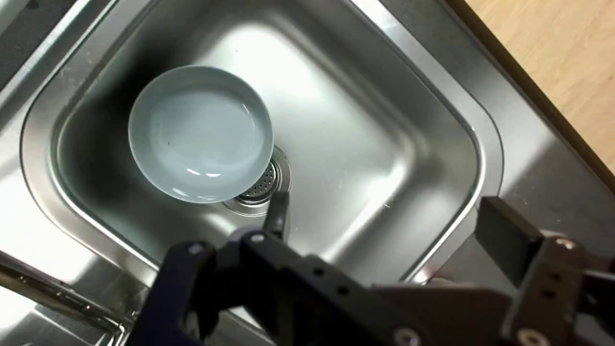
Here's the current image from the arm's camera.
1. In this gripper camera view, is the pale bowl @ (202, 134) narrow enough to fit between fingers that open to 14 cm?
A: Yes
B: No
B: No
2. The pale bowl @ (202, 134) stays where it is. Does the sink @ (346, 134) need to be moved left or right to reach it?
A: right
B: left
B: left
